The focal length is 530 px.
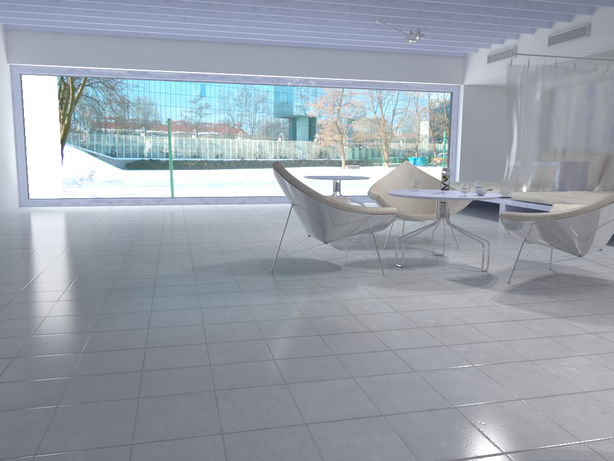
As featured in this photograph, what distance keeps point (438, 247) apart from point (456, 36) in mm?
4326

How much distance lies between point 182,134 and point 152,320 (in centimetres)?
762

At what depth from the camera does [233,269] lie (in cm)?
374

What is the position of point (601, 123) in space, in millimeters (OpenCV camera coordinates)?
(3605, -1309, 6504)

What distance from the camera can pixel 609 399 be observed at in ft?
5.90

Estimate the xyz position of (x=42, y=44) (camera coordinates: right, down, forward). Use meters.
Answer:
(-3.68, -2.58, 7.41)

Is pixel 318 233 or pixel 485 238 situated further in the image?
pixel 485 238

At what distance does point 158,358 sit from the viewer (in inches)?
83.4

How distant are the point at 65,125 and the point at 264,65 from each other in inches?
148

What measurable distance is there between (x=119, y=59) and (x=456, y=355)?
7075 mm

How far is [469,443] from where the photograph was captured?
151cm

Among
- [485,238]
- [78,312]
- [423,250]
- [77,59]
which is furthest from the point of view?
[77,59]

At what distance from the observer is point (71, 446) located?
1475 millimetres

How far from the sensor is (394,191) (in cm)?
409

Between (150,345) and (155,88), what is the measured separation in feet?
26.6

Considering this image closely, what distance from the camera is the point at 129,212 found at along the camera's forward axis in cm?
725

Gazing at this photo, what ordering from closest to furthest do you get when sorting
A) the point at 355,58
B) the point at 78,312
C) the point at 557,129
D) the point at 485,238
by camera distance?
the point at 78,312
the point at 485,238
the point at 557,129
the point at 355,58

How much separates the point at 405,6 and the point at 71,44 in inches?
184

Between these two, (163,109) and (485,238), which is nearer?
(485,238)

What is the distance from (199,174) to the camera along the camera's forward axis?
390 inches

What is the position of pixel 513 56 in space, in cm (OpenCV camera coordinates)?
(297, -251, 765)

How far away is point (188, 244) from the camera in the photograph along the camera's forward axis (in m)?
4.74

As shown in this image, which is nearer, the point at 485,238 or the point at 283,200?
the point at 485,238
